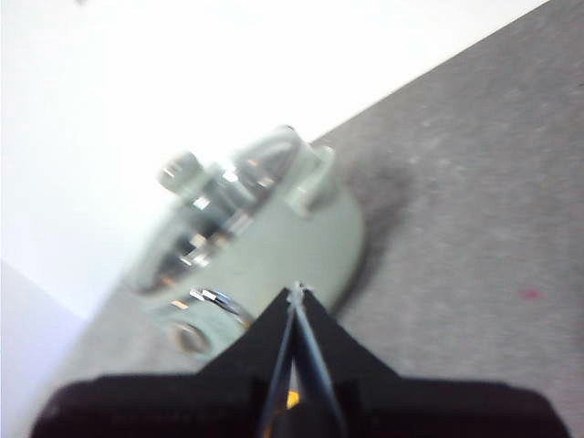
(1) Is the pot at pixel (275, 246) further back in the scene than pixel (142, 194)? Return a boolean.
Solution: False
(2) Check whether pixel (293, 324) lies at a greater depth than pixel (14, 373). Return a boolean.
Solution: False
(3) how far between the pot at pixel (275, 246) and pixel (293, 324)
Roughly is fine.
Solution: Roughly 25 centimeters
